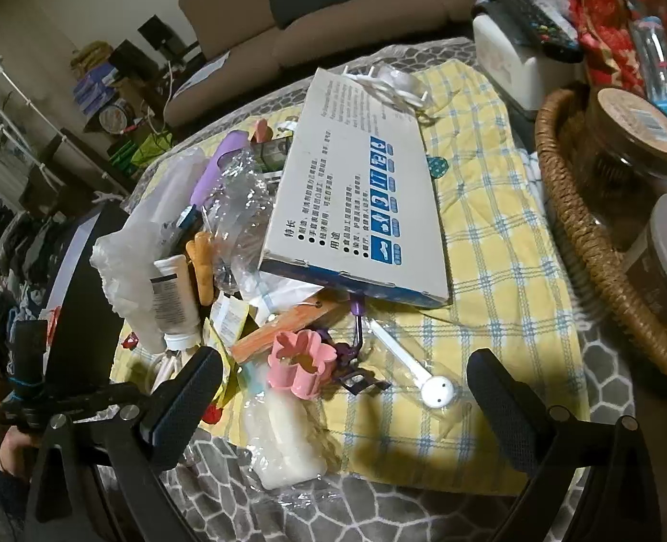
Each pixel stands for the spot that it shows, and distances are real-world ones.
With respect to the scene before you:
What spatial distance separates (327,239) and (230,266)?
11.6 centimetres

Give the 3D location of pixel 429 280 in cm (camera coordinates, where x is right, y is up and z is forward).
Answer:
(6.6, -0.6, 19.7)

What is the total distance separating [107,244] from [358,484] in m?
0.294

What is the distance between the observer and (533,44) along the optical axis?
0.169m

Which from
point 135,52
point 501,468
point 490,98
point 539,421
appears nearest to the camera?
point 539,421

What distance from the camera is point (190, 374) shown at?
0.285ft

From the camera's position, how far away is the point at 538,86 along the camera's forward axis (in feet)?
0.691

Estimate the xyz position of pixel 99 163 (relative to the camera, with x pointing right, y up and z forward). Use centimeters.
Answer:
(-126.3, 56.4, 113.6)

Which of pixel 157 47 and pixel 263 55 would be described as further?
pixel 157 47

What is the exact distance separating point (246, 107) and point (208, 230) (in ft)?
1.553

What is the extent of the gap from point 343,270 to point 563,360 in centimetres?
16.8

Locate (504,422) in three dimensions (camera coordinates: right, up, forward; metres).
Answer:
(0.053, -0.048, 0.072)

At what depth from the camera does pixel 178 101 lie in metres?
1.031

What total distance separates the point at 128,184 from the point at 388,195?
5.610 feet

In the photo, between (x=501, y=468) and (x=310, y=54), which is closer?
(x=501, y=468)

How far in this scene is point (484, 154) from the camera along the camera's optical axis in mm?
254

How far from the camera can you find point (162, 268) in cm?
26.1

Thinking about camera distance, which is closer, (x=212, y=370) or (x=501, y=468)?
(x=212, y=370)

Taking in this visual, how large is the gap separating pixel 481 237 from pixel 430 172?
86 mm

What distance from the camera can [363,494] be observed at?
0.176 metres

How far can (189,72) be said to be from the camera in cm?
117.7

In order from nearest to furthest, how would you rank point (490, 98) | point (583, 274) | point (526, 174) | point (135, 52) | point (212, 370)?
point (212, 370), point (583, 274), point (526, 174), point (490, 98), point (135, 52)

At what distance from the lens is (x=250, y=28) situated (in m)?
1.114
